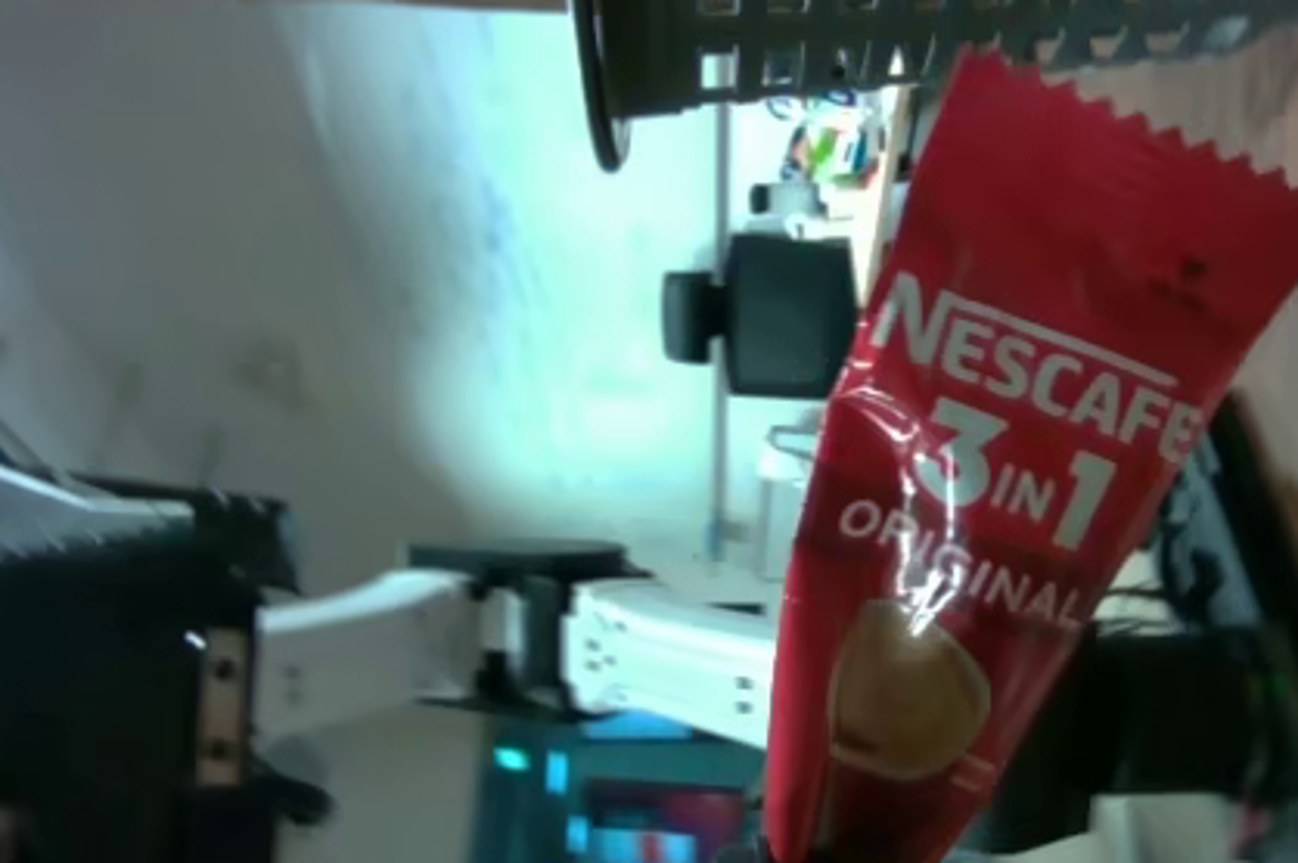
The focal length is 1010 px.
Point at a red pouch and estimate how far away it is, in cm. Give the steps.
Location: (1107, 249)
Opposite edges: (830, 857), (1160, 130)
Apparent span = √((1160 - 830)² + (857 - 130)²) = 798 px
Real span ≈ 6.4 cm
Depth = focal length × real span / apparent span = 1010 × 6.4 / 798 = 8.1 cm
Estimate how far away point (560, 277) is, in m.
2.97
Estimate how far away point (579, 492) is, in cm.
366.2
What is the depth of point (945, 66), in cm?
35.7
